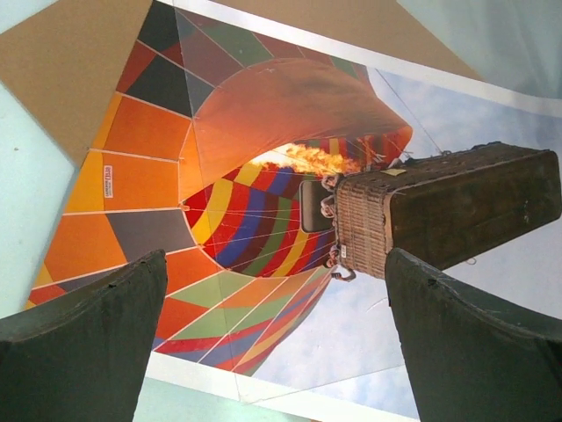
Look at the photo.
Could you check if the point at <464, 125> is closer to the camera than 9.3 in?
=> no
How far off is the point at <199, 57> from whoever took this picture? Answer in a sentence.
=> Measured from the camera, the point at <199, 57> is 12.4 in away.
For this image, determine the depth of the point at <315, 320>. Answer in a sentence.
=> The point at <315, 320> lies at roughly 11.2 in from the camera.
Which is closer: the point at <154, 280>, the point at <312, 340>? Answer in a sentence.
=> Of the point at <312, 340> and the point at <154, 280>, the one nearer the lens is the point at <154, 280>.
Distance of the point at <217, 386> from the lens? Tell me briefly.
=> The depth of the point at <217, 386> is 10.3 in.
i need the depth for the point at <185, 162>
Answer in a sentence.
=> The distance from the camera to the point at <185, 162> is 11.5 in.
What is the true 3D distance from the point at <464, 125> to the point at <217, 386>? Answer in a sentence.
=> As the crow flies, the point at <464, 125> to the point at <217, 386> is 12.2 in.
